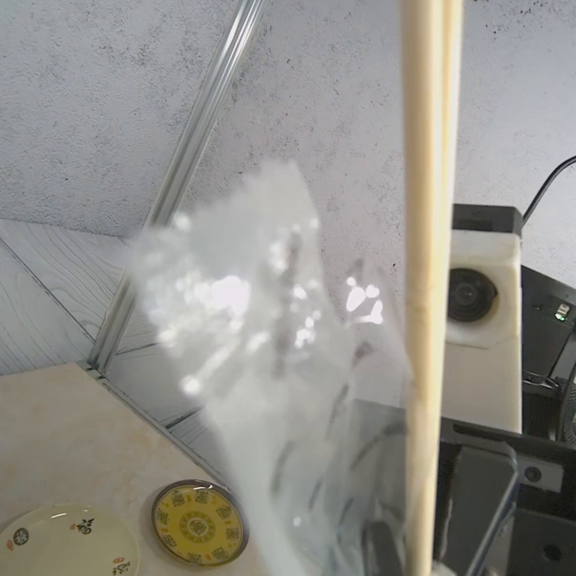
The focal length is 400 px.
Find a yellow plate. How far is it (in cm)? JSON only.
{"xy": [197, 519], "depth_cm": 60.9}
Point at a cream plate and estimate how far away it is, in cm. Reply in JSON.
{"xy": [64, 557], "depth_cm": 47.1}
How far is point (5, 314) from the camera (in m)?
0.63
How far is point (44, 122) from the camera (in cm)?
55.0
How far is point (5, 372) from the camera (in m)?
0.68
